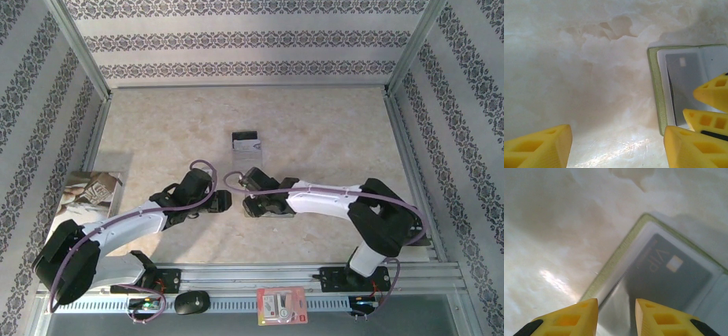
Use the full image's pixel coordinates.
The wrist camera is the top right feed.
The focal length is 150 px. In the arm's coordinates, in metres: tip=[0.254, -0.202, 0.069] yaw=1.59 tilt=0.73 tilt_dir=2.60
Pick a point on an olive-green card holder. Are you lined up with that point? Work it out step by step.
Olive-green card holder: pixel (658, 86)
Spot straight below the gripper: (592, 120)
Gap right in the image ≈ 0.080 m
Gap up in the image ≈ 0.036 m
Image right, in the arm's axes = (cos(yaw), sin(yaw)) = (cos(1.59), sin(1.59)) = (-0.019, 1.000)
Image up, in the arm's axes = (-sin(yaw), cos(yaw)) = (-1.000, -0.019)
Move = gap right × image right + gap up × image up = 0.080 × (-0.019, 1.000) + 0.036 × (-1.000, -0.019) = (-0.038, 0.079) m
Goal = tip + move = (0.254, -0.202) + (-0.038, 0.079) = (0.216, -0.123) m
Length of the move = √((-0.038)² + 0.079²) = 0.088 m
Lined up (within 0.02 m)? 0.088 ≥ 0.02, so no
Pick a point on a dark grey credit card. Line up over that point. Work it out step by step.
Dark grey credit card: pixel (686, 83)
Spot straight below the gripper: (592, 120)
Gap right in the image ≈ 0.117 m
Gap up in the image ≈ 0.042 m
Image right, in the arm's axes = (cos(yaw), sin(yaw)) = (cos(1.59), sin(1.59)) = (-0.019, 1.000)
Image up, in the arm's axes = (-sin(yaw), cos(yaw)) = (-1.000, -0.019)
Move = gap right × image right + gap up × image up = 0.117 × (-0.019, 1.000) + 0.042 × (-1.000, -0.019) = (-0.044, 0.116) m
Goal = tip + move = (0.254, -0.202) + (-0.044, 0.116) = (0.210, -0.086) m
Length of the move = √((-0.044)² + 0.116²) = 0.124 m
Lined up before moving (within 0.02 m)? 0.124 ≥ 0.02, so no
